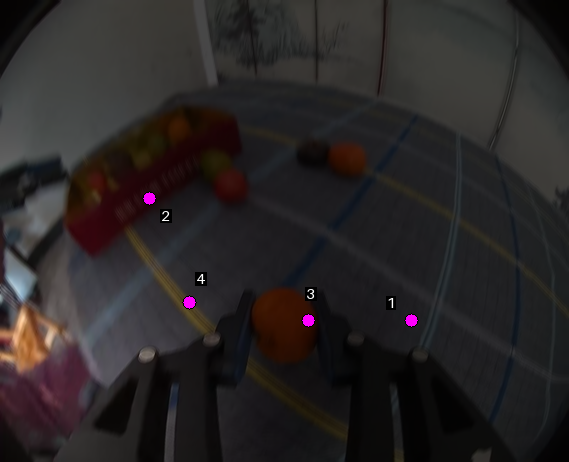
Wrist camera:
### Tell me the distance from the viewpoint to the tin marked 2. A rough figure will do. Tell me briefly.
0.20 m or so.

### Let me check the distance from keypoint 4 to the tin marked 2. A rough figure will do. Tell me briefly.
approx 0.13 m

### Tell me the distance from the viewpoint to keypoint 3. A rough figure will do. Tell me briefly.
Roughly 0.09 m.

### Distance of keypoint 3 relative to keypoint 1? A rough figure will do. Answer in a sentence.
I get 0.08 m.

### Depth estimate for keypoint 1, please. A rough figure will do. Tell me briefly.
Maybe 0.12 m.

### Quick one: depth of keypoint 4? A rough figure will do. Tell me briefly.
Roughly 0.14 m from the viewpoint.

